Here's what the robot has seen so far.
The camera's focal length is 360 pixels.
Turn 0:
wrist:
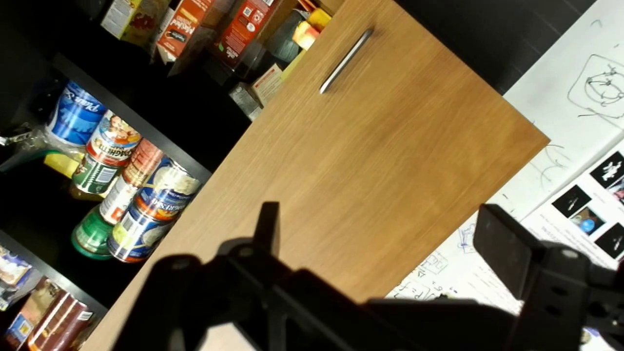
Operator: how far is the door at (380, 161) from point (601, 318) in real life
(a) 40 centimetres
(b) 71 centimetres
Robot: a
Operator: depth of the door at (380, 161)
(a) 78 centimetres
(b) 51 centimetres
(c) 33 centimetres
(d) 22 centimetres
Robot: b
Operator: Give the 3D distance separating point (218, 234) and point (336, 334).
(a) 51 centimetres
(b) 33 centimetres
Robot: a
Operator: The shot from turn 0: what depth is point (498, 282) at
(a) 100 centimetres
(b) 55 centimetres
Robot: a
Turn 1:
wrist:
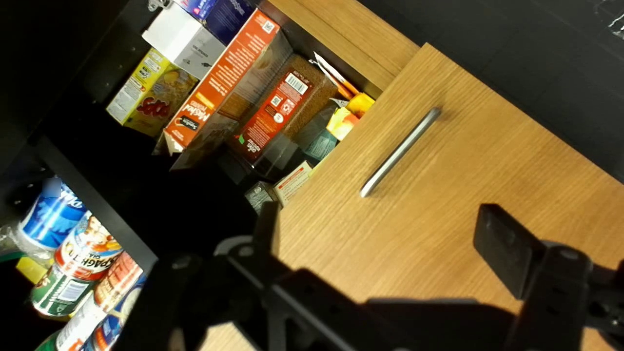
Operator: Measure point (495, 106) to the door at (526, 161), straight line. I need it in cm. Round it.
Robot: 5 centimetres
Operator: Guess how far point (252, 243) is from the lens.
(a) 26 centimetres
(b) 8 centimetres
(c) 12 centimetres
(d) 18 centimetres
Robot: c
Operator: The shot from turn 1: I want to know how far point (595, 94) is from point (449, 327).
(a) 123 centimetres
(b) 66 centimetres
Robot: b
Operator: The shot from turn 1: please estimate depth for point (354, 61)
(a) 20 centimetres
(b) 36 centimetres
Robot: b
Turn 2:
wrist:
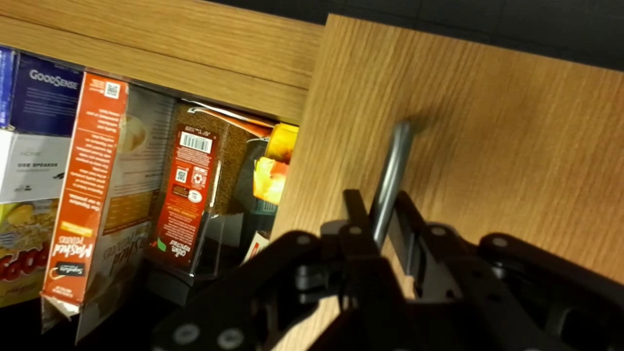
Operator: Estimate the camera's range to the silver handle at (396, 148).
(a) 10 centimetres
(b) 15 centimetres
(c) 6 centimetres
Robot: b
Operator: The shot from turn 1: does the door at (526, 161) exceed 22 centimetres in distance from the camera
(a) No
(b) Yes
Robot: b
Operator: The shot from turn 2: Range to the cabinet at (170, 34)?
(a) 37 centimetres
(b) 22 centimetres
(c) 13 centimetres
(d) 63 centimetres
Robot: b
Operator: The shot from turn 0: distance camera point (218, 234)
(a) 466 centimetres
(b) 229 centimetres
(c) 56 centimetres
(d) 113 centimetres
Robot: c
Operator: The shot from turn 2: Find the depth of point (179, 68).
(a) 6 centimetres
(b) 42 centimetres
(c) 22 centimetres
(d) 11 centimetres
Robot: c
